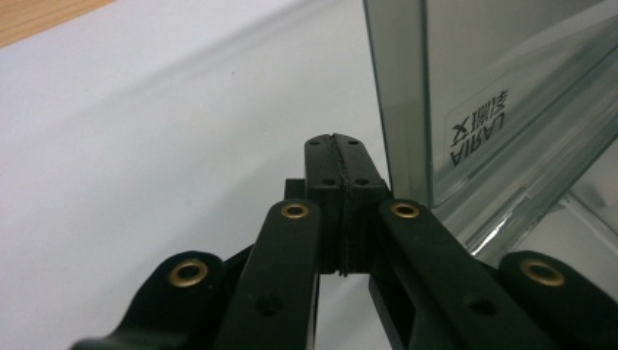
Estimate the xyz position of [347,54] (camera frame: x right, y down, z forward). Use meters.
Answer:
(0.021, -0.066, 0.173)

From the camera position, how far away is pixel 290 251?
0.211 feet

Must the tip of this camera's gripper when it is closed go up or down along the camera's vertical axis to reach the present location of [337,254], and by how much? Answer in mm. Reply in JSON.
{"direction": "down", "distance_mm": 20}

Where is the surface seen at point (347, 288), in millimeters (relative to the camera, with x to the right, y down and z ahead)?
(15, 45, 126)

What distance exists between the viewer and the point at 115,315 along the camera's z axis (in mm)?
115

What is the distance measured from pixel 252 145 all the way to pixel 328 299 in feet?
0.246

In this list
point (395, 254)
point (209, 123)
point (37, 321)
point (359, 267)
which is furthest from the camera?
point (209, 123)

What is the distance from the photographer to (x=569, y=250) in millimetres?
137

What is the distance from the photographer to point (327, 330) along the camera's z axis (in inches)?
4.71

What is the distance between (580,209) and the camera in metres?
0.145

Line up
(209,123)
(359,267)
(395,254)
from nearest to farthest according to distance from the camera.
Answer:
(395,254), (359,267), (209,123)

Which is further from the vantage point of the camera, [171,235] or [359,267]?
[171,235]

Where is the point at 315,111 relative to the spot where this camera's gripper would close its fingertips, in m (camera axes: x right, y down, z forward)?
(-0.007, -0.034, 0.045)

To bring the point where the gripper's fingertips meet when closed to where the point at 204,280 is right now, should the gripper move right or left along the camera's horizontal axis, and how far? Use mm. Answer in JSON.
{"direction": "left", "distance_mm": 30}

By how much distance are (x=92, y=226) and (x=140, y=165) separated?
31 mm

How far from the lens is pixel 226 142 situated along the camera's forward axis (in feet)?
0.480

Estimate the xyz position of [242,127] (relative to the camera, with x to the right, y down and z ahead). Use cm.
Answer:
(-3.2, -2.3, 15.0)

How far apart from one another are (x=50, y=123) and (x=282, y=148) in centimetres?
10.6

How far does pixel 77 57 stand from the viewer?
0.158 m

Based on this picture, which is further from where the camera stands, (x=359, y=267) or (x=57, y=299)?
(x=57, y=299)

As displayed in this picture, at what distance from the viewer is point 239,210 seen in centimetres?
13.5

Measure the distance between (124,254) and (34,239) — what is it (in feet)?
0.117

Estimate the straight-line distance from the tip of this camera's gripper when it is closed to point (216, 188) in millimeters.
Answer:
56

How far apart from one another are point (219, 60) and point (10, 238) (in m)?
0.117

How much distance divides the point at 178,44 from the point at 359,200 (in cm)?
13.9

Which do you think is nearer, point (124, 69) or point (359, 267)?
point (359, 267)

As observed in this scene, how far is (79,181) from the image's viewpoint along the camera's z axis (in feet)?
0.438
